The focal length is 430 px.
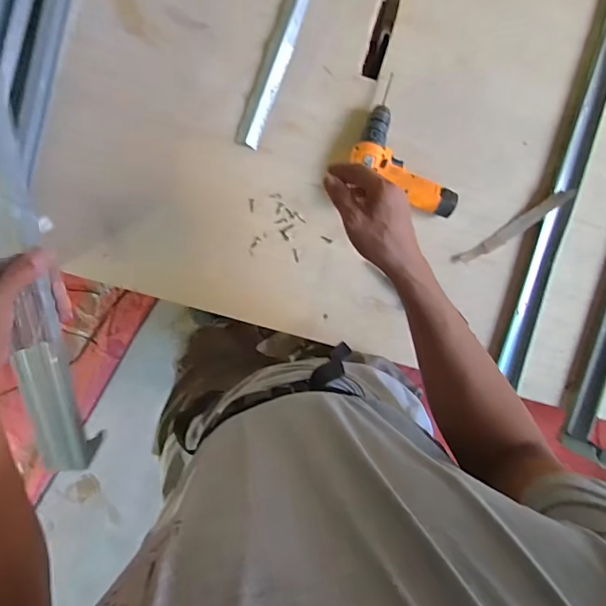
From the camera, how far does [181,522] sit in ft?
1.042

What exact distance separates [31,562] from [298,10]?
83.9 centimetres

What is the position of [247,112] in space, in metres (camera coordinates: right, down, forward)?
(-0.095, -0.343, 0.740)

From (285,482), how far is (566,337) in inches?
25.75

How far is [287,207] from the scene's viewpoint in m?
0.754

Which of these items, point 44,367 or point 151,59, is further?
point 151,59

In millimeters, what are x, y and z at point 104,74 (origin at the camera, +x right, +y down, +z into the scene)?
(-333, -393, 727)

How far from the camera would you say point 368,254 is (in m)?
0.474

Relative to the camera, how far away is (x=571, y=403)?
2.479 ft

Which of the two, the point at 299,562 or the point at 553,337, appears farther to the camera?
the point at 553,337

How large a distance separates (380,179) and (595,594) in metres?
0.381

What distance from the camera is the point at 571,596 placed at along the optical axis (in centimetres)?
22.8

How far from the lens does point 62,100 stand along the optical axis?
2.367 ft

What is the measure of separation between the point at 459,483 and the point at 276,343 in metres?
1.253

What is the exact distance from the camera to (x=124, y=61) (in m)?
0.729

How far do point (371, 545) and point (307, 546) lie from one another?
0.040m

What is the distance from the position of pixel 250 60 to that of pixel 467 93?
0.419m

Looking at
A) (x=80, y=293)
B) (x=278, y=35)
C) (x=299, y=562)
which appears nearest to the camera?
(x=299, y=562)

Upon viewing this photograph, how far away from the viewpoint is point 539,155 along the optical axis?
73.5cm

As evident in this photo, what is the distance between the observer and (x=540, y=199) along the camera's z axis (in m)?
0.736

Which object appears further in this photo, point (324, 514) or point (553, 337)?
point (553, 337)

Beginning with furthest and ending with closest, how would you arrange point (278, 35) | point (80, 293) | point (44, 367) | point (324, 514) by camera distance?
1. point (80, 293)
2. point (278, 35)
3. point (44, 367)
4. point (324, 514)

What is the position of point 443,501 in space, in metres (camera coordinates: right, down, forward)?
(0.098, 0.133, 0.297)
